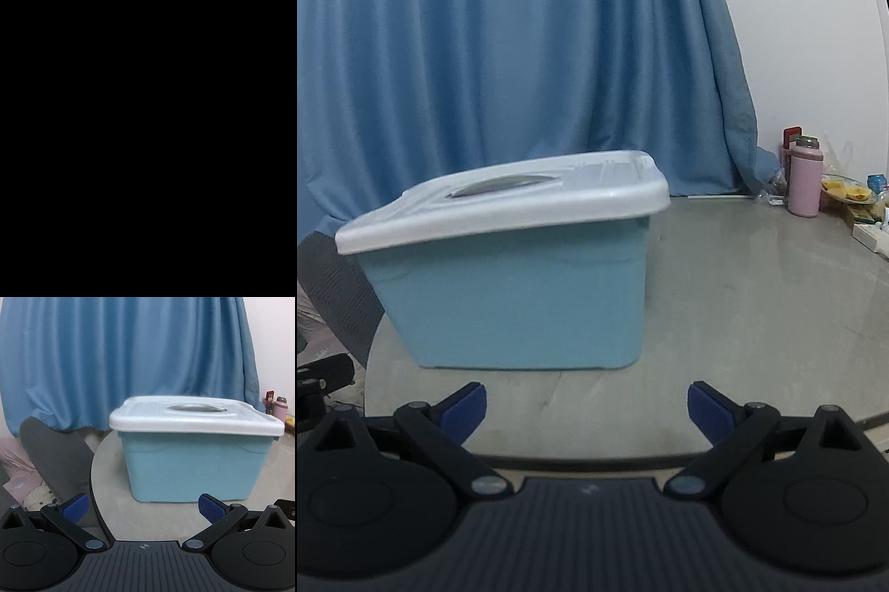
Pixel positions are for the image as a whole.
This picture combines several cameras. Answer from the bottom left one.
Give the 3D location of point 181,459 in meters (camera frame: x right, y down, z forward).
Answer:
(0.056, 0.024, 0.278)

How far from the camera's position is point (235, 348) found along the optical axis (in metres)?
0.707

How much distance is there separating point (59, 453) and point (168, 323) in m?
0.825

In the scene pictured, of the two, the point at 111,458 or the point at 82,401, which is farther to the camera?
the point at 82,401

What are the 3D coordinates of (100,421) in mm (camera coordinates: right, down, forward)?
(-259, -127, 909)

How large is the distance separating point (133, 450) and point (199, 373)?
0.710 meters

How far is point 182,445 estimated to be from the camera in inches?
10.44

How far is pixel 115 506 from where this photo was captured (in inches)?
13.06

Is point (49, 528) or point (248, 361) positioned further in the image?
point (248, 361)

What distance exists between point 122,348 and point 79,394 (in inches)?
13.21

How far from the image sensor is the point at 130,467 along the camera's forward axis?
0.981 ft

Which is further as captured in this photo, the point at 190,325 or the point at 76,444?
the point at 76,444

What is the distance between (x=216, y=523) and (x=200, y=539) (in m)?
0.017

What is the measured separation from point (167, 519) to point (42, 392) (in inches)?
33.76

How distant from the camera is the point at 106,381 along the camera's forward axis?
2.694 feet

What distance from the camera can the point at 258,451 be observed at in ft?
0.849

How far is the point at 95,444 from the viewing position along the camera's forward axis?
1059 millimetres

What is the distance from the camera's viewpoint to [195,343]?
0.721 m

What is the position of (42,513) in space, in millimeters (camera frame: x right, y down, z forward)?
(-58, 37, 75)

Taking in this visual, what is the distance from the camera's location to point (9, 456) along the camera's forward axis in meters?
0.982

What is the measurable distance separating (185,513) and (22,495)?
96.6cm

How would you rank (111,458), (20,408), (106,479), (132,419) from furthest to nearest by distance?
(20,408) > (111,458) > (106,479) > (132,419)

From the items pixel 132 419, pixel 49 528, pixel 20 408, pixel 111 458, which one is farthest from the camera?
pixel 20 408
